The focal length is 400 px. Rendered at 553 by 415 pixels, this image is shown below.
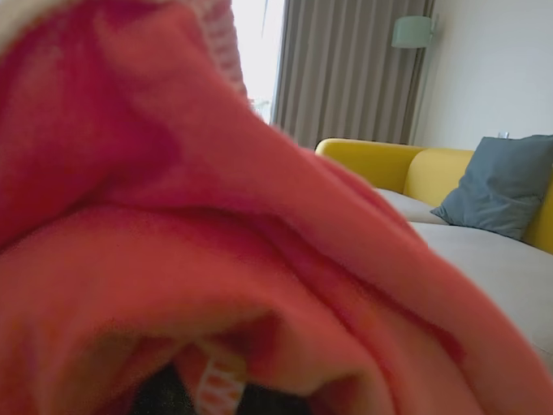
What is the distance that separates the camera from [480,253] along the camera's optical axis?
124.7 cm

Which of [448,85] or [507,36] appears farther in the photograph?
[448,85]

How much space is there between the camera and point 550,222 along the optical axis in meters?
1.488

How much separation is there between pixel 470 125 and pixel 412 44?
100.6 centimetres

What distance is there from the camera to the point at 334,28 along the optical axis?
3.442 meters

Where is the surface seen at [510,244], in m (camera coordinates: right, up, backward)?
(0.748, -0.118, -1.408)

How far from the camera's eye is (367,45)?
349.2 cm

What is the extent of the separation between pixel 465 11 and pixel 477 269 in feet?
8.186

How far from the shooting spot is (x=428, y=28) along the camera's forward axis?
3343 mm

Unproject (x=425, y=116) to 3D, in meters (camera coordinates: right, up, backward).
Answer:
(1.182, 0.728, -3.413)

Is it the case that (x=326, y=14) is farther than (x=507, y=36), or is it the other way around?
(x=326, y=14)

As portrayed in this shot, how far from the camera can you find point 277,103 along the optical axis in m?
3.569

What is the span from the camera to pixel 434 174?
241.0 cm

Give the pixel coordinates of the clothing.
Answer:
(122, 238)

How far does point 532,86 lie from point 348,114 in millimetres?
1570

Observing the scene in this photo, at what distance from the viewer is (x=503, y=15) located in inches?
99.06

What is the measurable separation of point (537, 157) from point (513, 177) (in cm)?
10.3
